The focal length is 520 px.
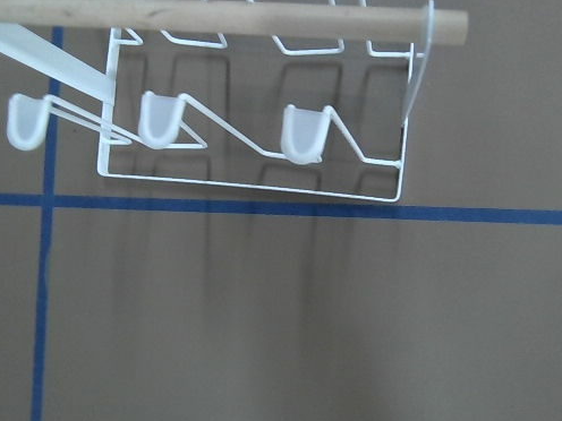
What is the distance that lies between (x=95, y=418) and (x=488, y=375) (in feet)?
0.963

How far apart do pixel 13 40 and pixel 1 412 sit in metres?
0.300

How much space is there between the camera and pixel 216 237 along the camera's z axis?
1.299 ft

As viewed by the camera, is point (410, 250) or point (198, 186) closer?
point (410, 250)

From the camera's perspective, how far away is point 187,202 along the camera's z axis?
0.400 metres

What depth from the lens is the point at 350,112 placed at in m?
0.380

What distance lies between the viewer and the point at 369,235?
1.239ft

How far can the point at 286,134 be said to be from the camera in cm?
22.8

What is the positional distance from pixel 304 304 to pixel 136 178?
15.8cm

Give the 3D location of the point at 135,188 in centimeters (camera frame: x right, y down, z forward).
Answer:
(-11.3, -1.7, 40.7)

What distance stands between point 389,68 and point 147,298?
9.83 inches

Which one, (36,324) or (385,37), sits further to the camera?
(36,324)

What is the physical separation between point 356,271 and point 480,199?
100 mm

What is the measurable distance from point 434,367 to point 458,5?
0.844 ft

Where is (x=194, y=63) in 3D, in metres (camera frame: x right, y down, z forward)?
(-0.067, -0.113, 0.399)

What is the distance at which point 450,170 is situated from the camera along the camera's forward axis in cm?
36.8

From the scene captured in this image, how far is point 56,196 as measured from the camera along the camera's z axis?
41.8 centimetres

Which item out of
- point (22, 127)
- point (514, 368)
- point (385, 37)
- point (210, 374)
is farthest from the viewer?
point (210, 374)

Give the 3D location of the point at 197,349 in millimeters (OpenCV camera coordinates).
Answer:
(-63, 104, 397)

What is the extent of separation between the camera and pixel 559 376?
0.356 metres

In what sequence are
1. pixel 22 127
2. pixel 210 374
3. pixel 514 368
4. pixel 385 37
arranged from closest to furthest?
pixel 385 37 < pixel 22 127 < pixel 514 368 < pixel 210 374

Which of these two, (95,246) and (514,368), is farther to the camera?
(95,246)

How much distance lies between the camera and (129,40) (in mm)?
406
